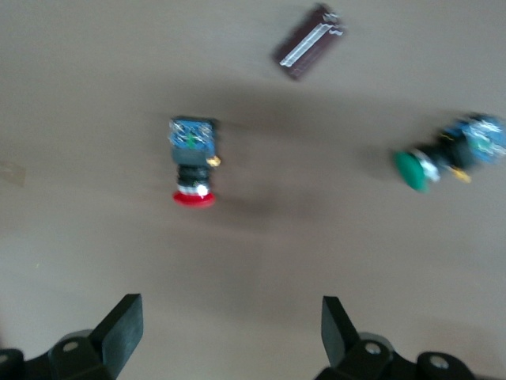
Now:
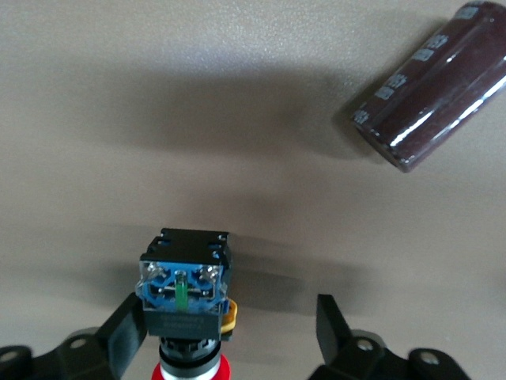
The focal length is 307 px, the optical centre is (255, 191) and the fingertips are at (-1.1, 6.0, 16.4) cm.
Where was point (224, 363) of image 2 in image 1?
[211, 194]
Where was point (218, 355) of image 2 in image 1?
[207, 182]
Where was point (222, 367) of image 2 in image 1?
[209, 194]
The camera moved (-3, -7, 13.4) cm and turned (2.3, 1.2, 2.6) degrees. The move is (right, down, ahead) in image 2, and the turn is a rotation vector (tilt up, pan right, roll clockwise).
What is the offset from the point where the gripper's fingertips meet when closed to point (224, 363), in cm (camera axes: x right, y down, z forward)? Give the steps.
Match in image 1: (211, 194)
Lens distortion: small
Corrected for the turn = (211, 194) rotated by (-2.3, -1.2, -2.6) degrees = (205, 209)
Parallax in y = 209 − 363 = -154 px
Pixels from centre = 209 − 191 = 18 px
Depth = (focal length × move down − pixels from centre × move ahead) / parallax = (307 × (-7) − 18 × 13.4) / (-154) = (-2149 − 241.2) / (-154) = -2390.2 / (-154) = 15.5 cm
Right of the camera = (x − centre x) × depth / focal length = (224 − 255) × 15.5 / 307 = -1.6 cm
Down from the camera = (y − centre y) × depth / focal length = (363 − 191) × 15.5 / 307 = 8.7 cm
Offset = (right, down, depth) − fingertips = (-1.6, 8.7, 15.5) − (-1.1, 6.0, 16.4) = (-0.5, 2.7, -0.9) cm
Between the fingers? no
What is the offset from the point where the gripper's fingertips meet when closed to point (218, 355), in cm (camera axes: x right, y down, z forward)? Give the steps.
Match in image 1: (207, 182)
Lens distortion: small
Corrected for the turn = (207, 182) rotated by (-2.3, -1.2, -2.6) degrees = (200, 197)
Parallax in y = 197 − 355 = -158 px
Pixels from centre = 197 − 191 = 6 px
Depth = (focal length × move down − pixels from centre × move ahead) / parallax = (307 × (-7) − 6 × 13.4) / (-158) = (-2149 − 80.4) / (-158) = -2229.4 / (-158) = 14.1 cm
Right of the camera = (x − centre x) × depth / focal length = (218 − 255) × 14.1 / 307 = -1.7 cm
Down from the camera = (y − centre y) × depth / focal length = (355 − 191) × 14.1 / 307 = 7.5 cm
Offset = (right, down, depth) − fingertips = (-1.7, 7.5, 14.1) − (-1.1, 6.0, 16.4) = (-0.6, 1.5, -2.3) cm
Between the fingers? maybe
